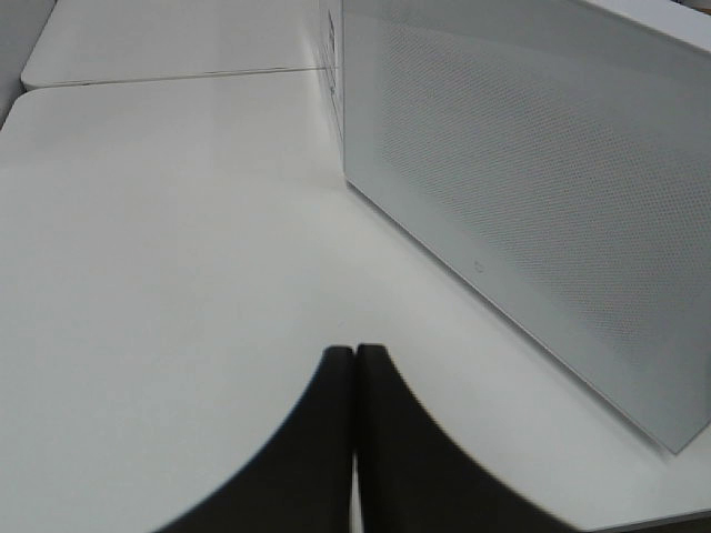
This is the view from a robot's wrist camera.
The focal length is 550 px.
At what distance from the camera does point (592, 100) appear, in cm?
27.7 cm
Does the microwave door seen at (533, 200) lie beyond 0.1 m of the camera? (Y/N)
Y
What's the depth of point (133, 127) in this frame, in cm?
59.9 cm
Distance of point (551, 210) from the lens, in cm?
33.3 cm
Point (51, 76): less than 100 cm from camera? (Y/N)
Y
